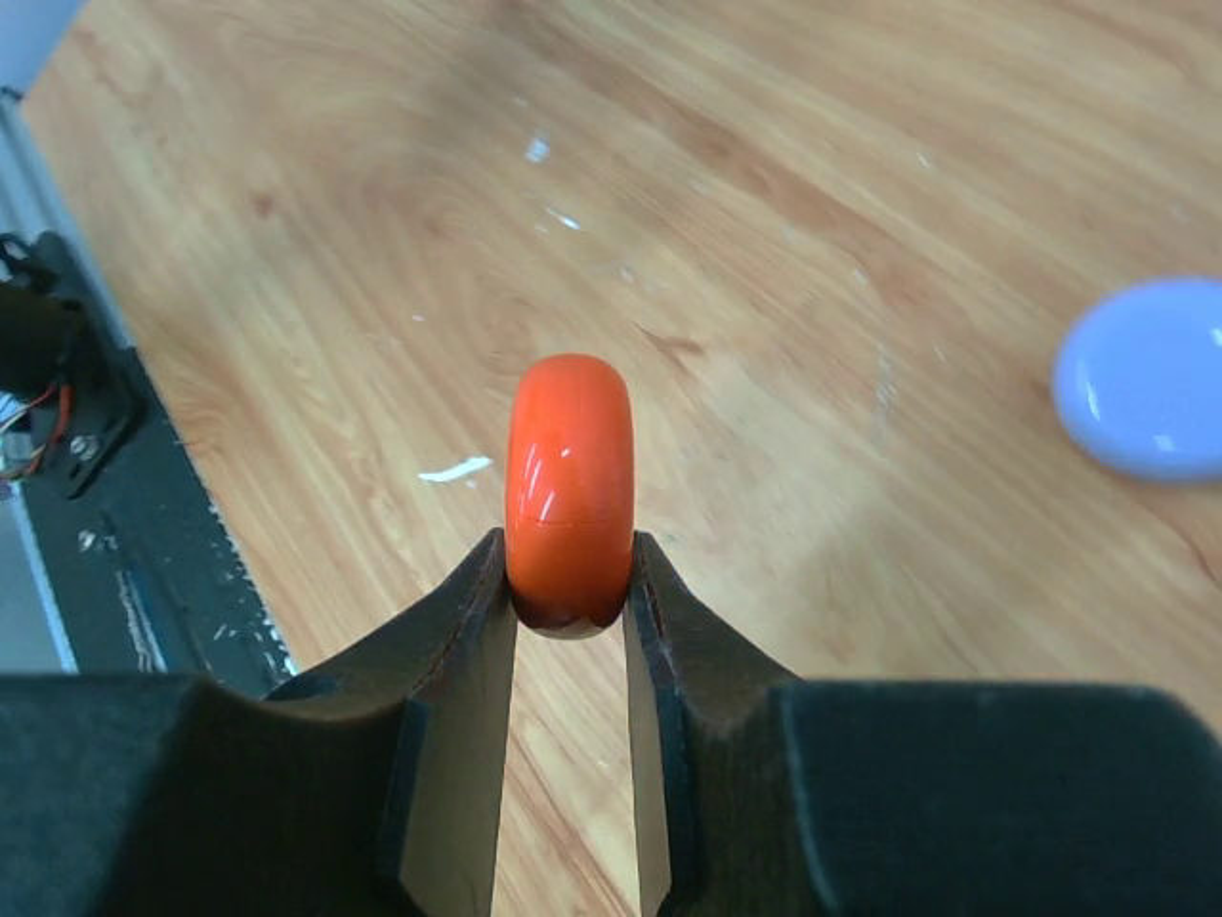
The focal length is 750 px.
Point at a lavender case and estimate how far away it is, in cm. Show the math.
Location: (1152, 379)
Opposite edges: (1137, 285), (1137, 476)
Size in the image = 476 - 285 = 191 px
Real size ≈ 4.7 cm
Depth = focal length · real size / size in the image = 750 · 4.7 / 191 = 18.5 cm
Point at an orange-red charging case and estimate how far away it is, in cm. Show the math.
Location: (568, 478)
Opposite edges: (569, 354), (569, 633)
Size in the image = 633 - 354 = 279 px
Real size ≈ 4.4 cm
Depth = focal length · real size / size in the image = 750 · 4.4 / 279 = 11.8 cm
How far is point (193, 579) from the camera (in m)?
0.350
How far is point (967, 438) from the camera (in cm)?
20.7
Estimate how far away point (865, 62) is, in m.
0.245
